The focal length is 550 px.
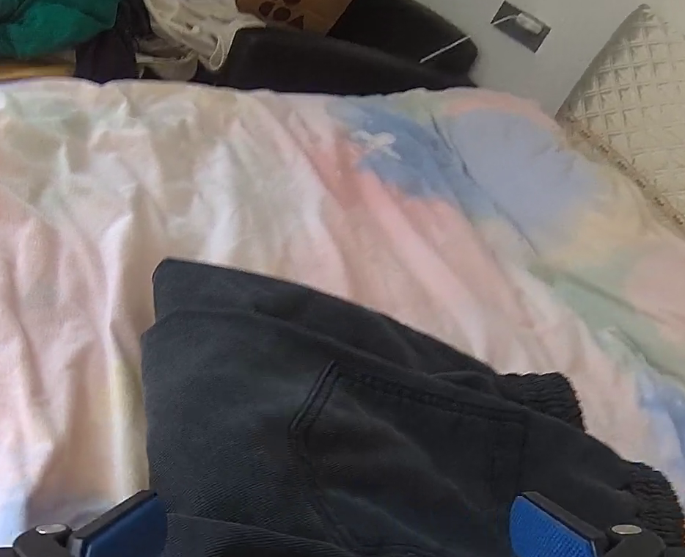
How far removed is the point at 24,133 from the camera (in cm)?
42.7

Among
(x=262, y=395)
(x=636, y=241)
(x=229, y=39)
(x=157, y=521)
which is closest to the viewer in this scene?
(x=157, y=521)

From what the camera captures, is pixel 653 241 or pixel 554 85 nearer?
pixel 653 241

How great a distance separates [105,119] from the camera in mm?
489

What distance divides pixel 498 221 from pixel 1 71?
0.906 meters

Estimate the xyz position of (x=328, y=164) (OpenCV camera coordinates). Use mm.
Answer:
(-16, -133, 629)

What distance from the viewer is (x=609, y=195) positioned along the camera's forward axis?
75.2cm

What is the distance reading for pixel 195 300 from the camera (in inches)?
14.01

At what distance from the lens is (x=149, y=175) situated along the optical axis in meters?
0.473

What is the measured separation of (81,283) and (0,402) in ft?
0.377

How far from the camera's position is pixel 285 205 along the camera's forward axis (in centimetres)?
53.7

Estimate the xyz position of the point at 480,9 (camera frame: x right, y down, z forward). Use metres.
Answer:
(0.383, -0.783, 1.403)

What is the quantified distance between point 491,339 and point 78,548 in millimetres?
473

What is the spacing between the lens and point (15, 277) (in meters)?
0.341

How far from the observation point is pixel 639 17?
0.998 m

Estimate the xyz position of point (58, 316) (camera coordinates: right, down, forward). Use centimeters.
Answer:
(-19.3, 2.0, 33.6)

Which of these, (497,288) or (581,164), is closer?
(497,288)

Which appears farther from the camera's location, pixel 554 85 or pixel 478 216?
pixel 554 85

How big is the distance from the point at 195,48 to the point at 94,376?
3.108ft

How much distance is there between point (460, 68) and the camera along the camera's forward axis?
1446 mm

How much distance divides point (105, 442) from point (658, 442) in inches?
21.10

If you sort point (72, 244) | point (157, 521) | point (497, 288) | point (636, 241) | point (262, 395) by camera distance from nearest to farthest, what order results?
point (157, 521) < point (262, 395) < point (72, 244) < point (497, 288) < point (636, 241)

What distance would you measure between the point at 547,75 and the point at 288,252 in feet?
3.612
